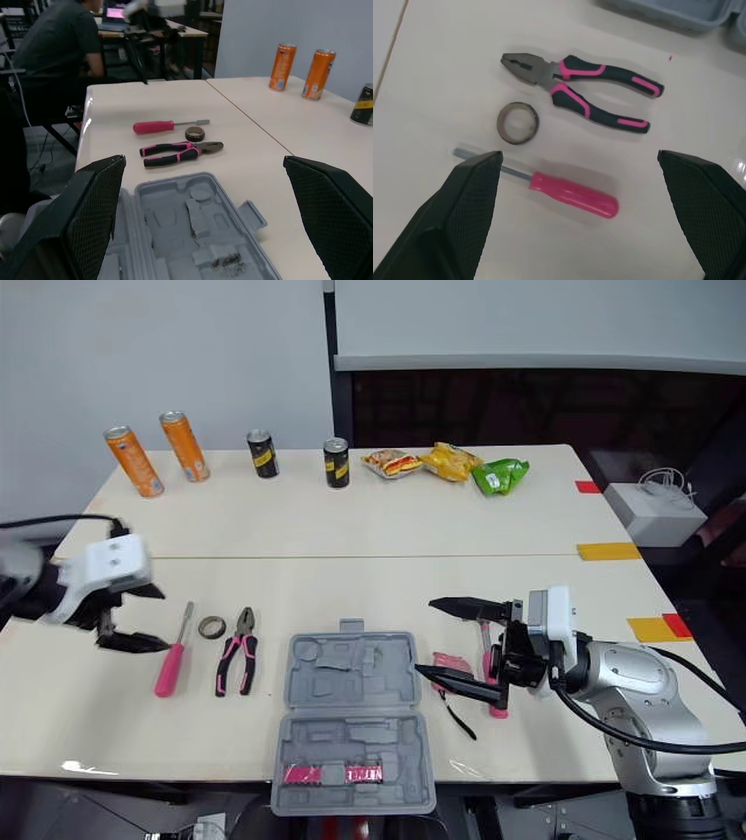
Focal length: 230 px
Prompt: Where along the depth axis is the screwdriver at pixel x=571, y=195, counting from the camera? I need it in centimeters.
Response: 20.6

Prompt: Where along the depth axis is point x=655, y=72, counting from the camera? I need it in centimeters.
Response: 21.1

Prompt: Where along the depth axis is point x=471, y=189, counting from the camera? I need it in centimeters.
Response: 6.9

Prompt: Where along the depth axis is point x=673, y=200, counting from the camera? I need it in centimeters.
Response: 9.1

